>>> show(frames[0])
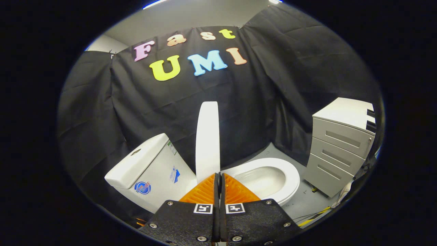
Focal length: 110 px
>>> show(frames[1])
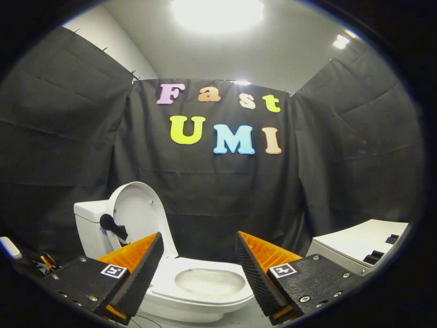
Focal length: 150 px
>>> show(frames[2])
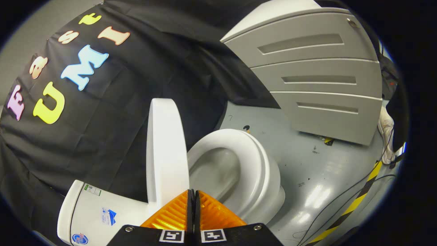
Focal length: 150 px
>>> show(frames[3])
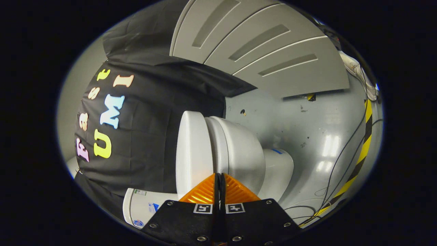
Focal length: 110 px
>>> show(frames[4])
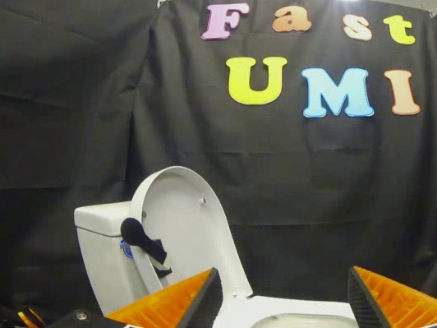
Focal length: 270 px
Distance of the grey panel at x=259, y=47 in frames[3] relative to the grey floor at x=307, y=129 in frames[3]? About 0.379 m, straight-line.
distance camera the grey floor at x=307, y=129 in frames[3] 0.355 m or so.
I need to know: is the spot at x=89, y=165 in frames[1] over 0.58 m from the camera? yes
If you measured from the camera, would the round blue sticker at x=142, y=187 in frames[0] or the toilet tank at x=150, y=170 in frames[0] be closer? The round blue sticker is the nearer one.
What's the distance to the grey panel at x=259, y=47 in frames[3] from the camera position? The depth is 0.180 m.
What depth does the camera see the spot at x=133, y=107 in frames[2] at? About 0.881 m from the camera.
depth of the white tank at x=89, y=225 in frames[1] The camera is 0.298 m from the white tank at x=89, y=225 in frames[1].
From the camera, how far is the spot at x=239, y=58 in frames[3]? It's about 0.245 m away.
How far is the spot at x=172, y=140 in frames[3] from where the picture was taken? Looks like 0.931 m.
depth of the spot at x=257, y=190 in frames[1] The depth is 1.267 m.
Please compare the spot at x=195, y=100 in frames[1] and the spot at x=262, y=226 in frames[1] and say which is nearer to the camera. The spot at x=262, y=226 in frames[1] sits closer.
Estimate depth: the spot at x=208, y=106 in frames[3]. The depth is 1.090 m.
